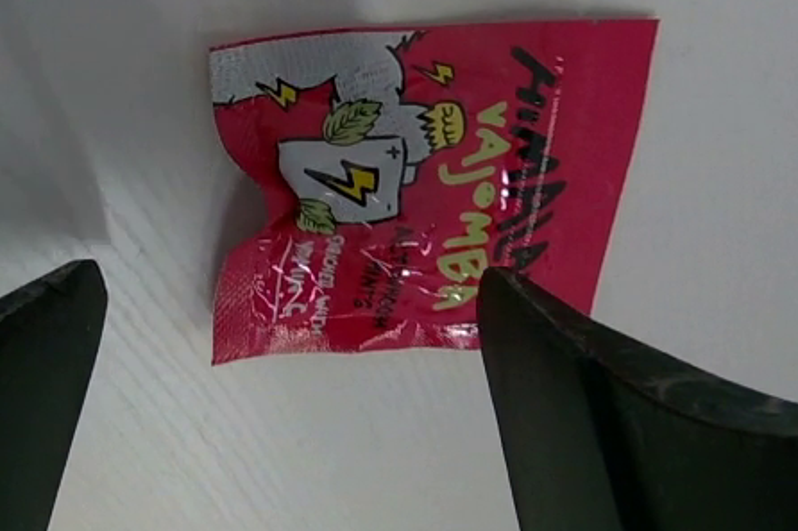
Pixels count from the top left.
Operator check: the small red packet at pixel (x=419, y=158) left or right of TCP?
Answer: Right.
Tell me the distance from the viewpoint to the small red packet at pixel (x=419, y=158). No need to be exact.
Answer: Estimated at 0.16 m.
